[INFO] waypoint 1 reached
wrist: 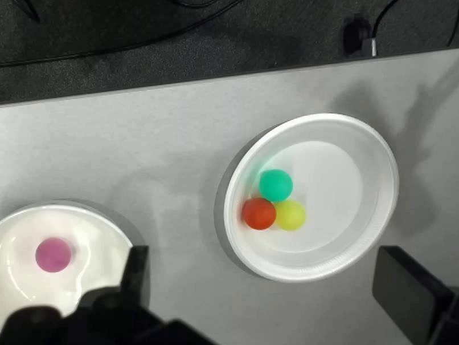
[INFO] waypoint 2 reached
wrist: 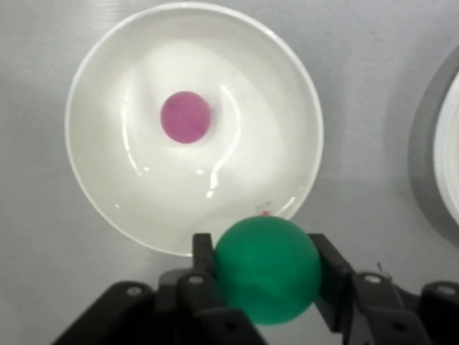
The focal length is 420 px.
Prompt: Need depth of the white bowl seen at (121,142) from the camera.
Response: about 13.4 inches

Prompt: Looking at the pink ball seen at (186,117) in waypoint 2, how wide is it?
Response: about 1.5 inches

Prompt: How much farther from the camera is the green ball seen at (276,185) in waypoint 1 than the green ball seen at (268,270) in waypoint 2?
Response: 13.9 inches

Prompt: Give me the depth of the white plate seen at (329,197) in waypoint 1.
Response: about 21.3 inches

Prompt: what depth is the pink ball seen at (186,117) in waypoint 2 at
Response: about 12.4 inches

